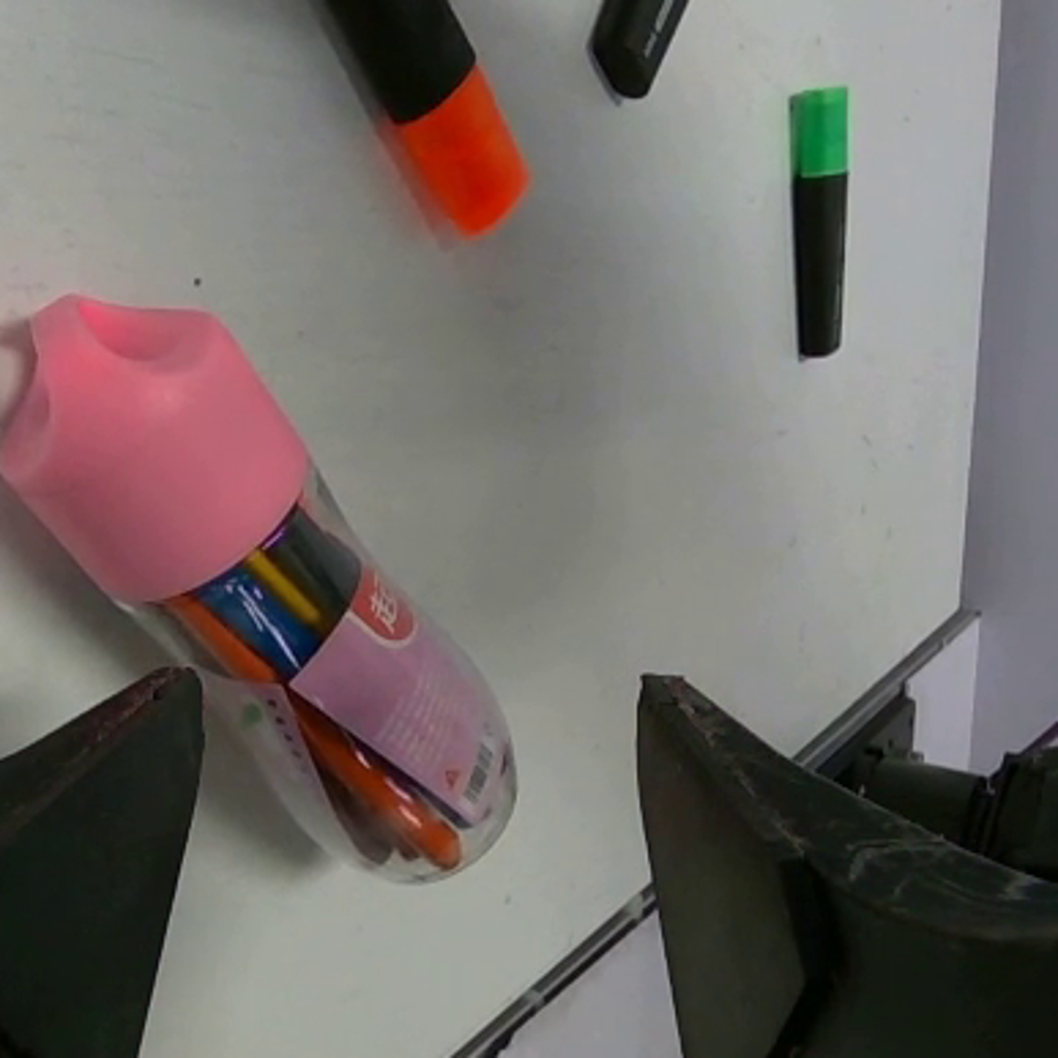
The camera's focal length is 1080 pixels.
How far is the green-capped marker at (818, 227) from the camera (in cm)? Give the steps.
Physical size ≈ 10.3 cm
Edge pixels: (818, 91), (818, 356)
Apparent size = 356 - 91 = 265 px
Distance = focal length * physical size / apparent size = 1080 * 10.3 / 265 = 42.0 cm
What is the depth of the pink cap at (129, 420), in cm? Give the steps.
Physical size ≈ 4.8 cm
Edge pixels: (39, 312), (245, 557)
Apparent size = sqrt((245 - 39)^2 + (557 - 312)^2) = 320 px
Distance = focal length * physical size / apparent size = 1080 * 4.8 / 320 = 16.2 cm
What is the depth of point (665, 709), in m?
0.131
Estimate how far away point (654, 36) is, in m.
0.308
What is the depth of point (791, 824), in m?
0.090
